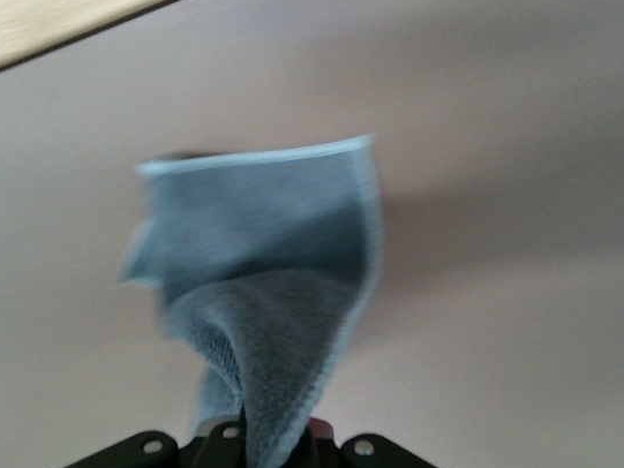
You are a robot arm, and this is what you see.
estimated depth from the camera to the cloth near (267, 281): 247mm
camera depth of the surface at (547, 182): 233mm
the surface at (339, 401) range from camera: 317mm
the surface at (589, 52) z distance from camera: 204mm
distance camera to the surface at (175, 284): 276mm
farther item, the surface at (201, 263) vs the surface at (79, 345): the surface at (79, 345)
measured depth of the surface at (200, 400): 276mm
